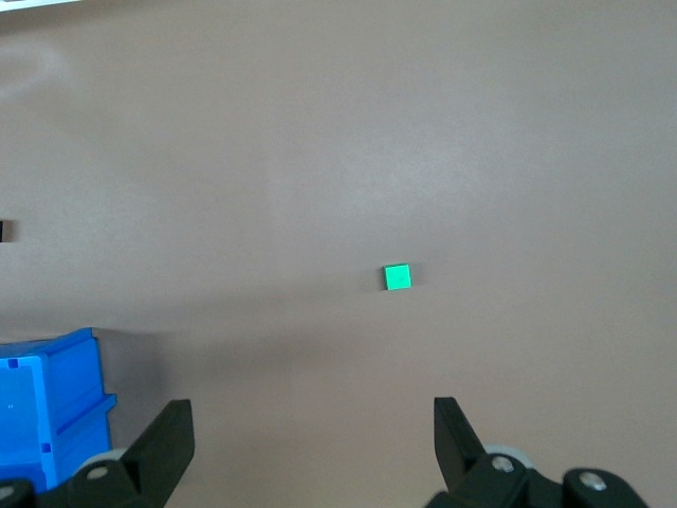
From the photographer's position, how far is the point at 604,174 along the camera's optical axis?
63.6 cm

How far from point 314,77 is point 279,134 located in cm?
10.3

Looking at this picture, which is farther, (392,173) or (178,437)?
(392,173)

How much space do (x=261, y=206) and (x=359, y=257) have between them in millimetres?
175

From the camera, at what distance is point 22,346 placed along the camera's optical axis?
2.058 ft

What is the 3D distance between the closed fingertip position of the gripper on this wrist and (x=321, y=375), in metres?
0.530

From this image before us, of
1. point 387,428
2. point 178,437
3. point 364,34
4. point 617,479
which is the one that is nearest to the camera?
point 617,479

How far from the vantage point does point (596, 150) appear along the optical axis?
2.077 ft

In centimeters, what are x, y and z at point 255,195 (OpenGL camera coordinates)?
(-13.6, 9.6, -65.1)

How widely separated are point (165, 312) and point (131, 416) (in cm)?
19.1

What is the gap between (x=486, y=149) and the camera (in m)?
0.637

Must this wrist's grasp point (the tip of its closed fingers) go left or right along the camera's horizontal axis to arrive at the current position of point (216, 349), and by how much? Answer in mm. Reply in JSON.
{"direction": "left", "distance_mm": 195}

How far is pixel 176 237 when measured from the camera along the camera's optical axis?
66.0 centimetres

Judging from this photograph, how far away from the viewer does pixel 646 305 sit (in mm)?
653

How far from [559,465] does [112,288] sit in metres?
0.799

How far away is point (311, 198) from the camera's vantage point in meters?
0.650

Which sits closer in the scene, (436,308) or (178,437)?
(178,437)

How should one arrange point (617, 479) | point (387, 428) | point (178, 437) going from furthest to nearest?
point (387, 428), point (178, 437), point (617, 479)

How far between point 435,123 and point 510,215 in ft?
0.614

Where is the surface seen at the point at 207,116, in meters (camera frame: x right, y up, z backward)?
(-0.210, 0.218, -0.641)

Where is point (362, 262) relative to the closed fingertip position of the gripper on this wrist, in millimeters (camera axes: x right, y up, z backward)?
(45, 48, -494)

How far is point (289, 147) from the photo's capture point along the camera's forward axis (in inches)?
25.33

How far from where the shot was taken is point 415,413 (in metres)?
0.677

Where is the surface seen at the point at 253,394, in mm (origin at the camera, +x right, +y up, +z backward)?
(-146, -231, -680)

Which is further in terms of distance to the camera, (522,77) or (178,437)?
(522,77)

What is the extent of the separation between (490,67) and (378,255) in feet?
1.108

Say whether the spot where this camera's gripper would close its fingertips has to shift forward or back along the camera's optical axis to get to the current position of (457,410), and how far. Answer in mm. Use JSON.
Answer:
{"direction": "back", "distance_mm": 28}
